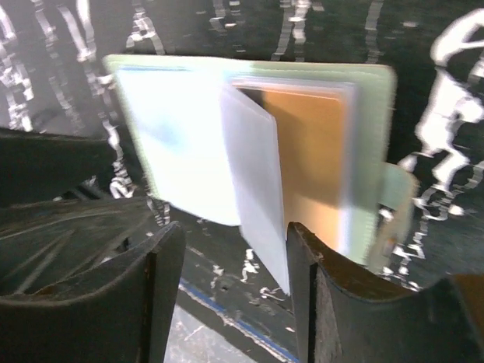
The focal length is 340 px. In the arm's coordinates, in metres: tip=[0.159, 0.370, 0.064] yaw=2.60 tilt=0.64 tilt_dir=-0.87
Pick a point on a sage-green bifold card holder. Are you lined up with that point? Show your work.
Sage-green bifold card holder: at (380, 184)
Spot straight below the gripper: (259, 204)
Offset right in the picture ≈ 0.047 m
Offset up in the picture ≈ 0.018 m
Picture right, in the arm's axes = (cos(yaw), sin(yaw)) = (cos(2.60), sin(2.60)) = (-0.857, 0.516)
Picture up, in the arm's axes = (-sin(yaw), cos(yaw)) = (-0.516, -0.857)
Move = offset right × picture right + offset up × picture up = 0.047 × (-0.857, 0.516) + 0.018 × (-0.516, -0.857) = (-0.050, 0.009) m
Target = tip + move = (0.159, 0.370) + (-0.050, 0.009) = (0.109, 0.379) m
Distance to move = √((-0.050)² + 0.009²) = 0.051 m
Lined up (within 0.02 m)? 0.051 ≥ 0.02, so no
